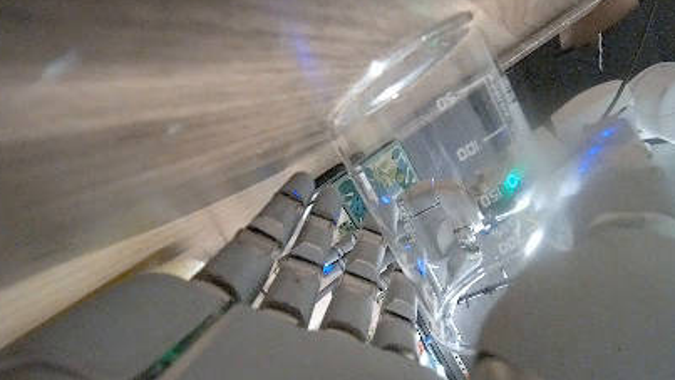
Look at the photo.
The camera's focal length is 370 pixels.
Prompt: In this image, which is closer: the point at (74, 149) or the point at (374, 44)? Reply in plain English.
Response: The point at (74, 149) is nearer.

Prompt: The point at (121, 201) or the point at (49, 181): which one is farther away from the camera? Reply in plain English.
Response: I think the point at (121, 201).

Prompt: How distant is the point at (49, 181) from the point at (374, 44)? Reply in plain English.
Response: I get 7.3 cm.

